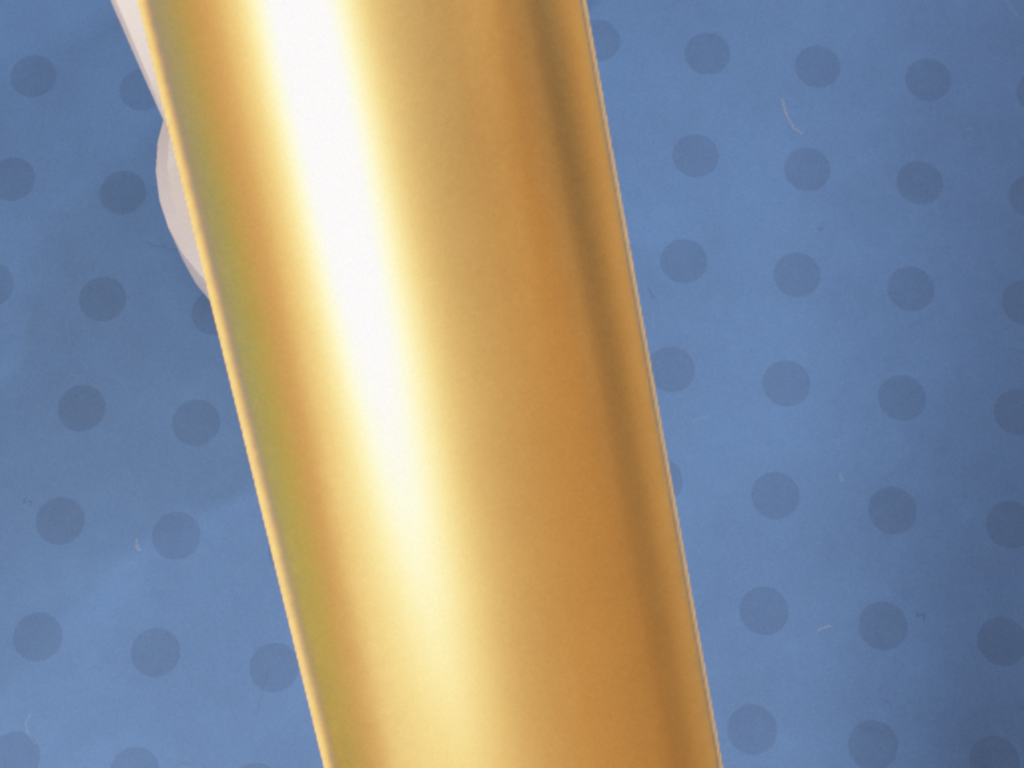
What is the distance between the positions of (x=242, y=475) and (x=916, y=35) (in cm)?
25.5

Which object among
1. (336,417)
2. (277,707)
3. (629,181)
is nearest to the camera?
(336,417)

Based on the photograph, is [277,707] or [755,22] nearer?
[277,707]

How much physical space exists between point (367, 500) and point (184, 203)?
13.91 inches

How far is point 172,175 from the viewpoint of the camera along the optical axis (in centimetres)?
64.2

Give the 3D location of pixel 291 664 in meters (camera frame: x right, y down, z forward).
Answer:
(-0.065, 0.082, 0.637)

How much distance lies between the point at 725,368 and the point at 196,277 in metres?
0.16

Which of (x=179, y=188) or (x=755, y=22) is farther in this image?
(x=755, y=22)

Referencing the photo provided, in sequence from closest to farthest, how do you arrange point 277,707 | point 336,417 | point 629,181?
1. point 336,417
2. point 277,707
3. point 629,181

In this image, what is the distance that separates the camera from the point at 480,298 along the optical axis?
292 millimetres

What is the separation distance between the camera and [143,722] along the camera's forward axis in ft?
2.08

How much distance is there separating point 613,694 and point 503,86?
0.09m

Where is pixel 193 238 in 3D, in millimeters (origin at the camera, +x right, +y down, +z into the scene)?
(-93, -43, 637)

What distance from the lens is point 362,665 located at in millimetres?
314

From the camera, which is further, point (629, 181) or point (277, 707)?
point (629, 181)

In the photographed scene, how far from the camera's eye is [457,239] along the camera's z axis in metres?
0.29

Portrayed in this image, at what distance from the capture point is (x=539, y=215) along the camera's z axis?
294 mm

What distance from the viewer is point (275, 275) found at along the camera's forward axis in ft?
0.97

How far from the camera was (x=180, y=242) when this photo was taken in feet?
2.10

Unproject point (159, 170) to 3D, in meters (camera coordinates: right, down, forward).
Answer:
(-0.105, -0.063, 0.646)

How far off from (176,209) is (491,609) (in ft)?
1.17

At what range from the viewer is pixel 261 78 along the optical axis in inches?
11.16

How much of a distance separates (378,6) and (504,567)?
0.08 m
